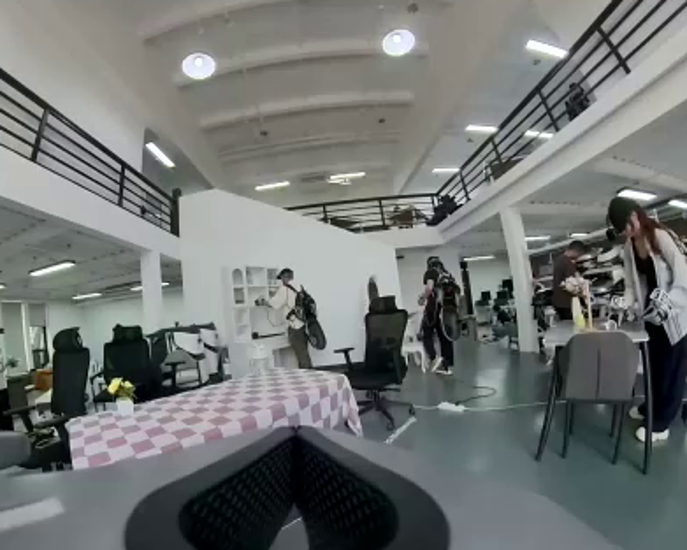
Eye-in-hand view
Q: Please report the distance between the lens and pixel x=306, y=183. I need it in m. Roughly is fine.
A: around 6.9 meters
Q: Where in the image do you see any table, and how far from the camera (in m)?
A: x=201, y=420, 0.7 meters
